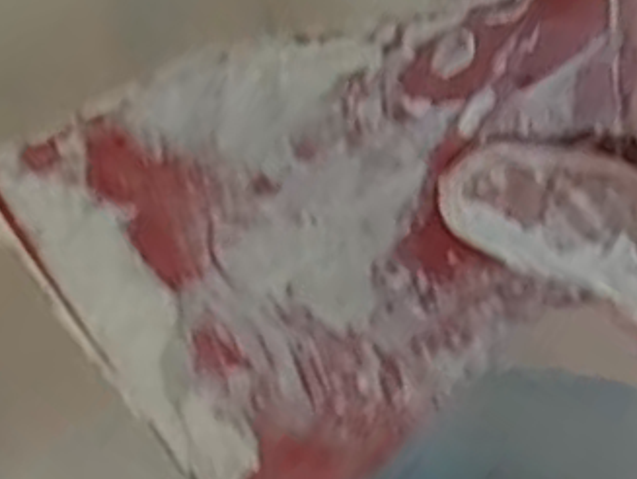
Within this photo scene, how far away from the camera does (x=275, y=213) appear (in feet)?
0.636

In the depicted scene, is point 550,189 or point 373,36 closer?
point 373,36

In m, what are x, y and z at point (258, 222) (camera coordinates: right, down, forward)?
(-0.010, -0.003, 0.193)

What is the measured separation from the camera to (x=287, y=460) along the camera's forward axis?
0.242 metres

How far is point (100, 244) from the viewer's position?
18.0cm

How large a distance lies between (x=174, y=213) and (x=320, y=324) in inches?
1.79

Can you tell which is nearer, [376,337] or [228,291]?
[228,291]

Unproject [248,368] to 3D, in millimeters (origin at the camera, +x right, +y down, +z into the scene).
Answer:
(-13, 23, 217)

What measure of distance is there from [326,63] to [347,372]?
7.6 cm

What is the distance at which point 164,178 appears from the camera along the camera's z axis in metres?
0.179

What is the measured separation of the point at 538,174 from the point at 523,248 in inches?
0.52

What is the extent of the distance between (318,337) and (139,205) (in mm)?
54

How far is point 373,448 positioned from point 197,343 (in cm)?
6.3

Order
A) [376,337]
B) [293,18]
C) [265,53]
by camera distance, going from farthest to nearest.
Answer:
[293,18]
[376,337]
[265,53]

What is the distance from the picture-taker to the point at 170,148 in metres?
0.175

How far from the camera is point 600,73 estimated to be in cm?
21.4

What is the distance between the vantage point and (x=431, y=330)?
23.8 cm

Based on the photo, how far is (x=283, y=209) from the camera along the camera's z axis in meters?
0.194

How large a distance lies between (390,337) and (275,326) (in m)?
0.030

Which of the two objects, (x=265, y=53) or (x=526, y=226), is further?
(x=526, y=226)

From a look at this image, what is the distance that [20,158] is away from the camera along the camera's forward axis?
0.545 feet

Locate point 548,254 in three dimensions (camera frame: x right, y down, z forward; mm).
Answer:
(40, 3, 210)

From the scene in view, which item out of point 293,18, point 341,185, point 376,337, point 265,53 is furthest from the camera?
point 293,18
